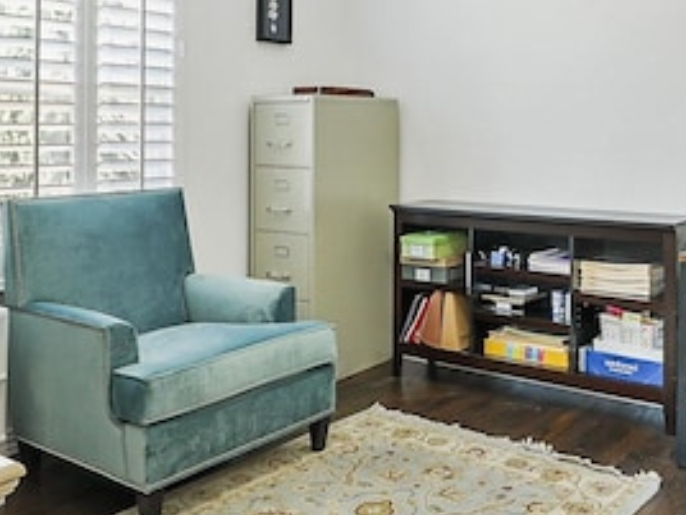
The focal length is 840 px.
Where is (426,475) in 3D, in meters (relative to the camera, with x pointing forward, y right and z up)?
(3.00, 0.30, -0.73)

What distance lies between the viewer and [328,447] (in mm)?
3289

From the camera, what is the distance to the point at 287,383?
10.0 ft

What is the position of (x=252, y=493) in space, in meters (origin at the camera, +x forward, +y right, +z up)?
(2.93, -0.27, -0.74)

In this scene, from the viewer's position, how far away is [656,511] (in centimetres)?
268

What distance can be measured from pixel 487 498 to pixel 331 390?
2.32 feet

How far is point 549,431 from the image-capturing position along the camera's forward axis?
11.1ft

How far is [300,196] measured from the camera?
3975 millimetres

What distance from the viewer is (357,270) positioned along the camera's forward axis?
4.16m

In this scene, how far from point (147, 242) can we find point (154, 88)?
0.77 meters

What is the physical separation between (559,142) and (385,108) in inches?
37.2

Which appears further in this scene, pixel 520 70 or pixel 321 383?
pixel 520 70

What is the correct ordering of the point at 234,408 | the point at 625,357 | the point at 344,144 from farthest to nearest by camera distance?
the point at 344,144, the point at 625,357, the point at 234,408

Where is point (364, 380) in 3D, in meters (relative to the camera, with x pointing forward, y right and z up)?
(4.14, 0.12, -0.56)

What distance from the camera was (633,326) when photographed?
340 centimetres

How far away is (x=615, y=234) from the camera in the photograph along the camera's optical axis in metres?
3.28

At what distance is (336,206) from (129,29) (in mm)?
1221

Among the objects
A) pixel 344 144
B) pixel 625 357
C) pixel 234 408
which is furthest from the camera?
pixel 344 144

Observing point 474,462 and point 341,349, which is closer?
point 474,462

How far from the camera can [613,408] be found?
11.8 ft

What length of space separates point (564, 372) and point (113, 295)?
6.01 ft

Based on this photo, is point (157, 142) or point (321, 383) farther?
point (157, 142)

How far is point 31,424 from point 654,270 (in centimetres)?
231
